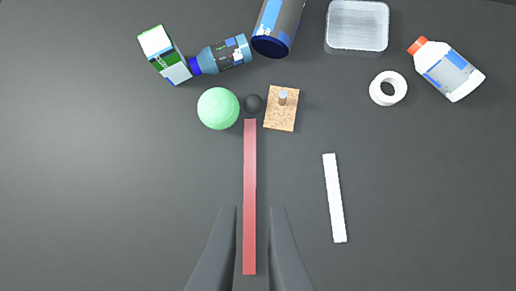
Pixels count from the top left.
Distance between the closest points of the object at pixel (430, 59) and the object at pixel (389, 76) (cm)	2.6 cm
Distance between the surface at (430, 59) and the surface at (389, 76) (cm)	6.0 cm
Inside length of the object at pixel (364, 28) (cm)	9.6 cm
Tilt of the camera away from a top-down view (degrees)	9 deg
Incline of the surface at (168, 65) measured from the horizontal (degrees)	90 deg
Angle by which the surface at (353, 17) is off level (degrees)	0 deg
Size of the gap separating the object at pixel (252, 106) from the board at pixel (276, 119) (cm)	0.6 cm
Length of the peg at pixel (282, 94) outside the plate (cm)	3.9 cm
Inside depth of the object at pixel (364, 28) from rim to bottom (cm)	2.1 cm
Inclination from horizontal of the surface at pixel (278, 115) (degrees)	0 deg
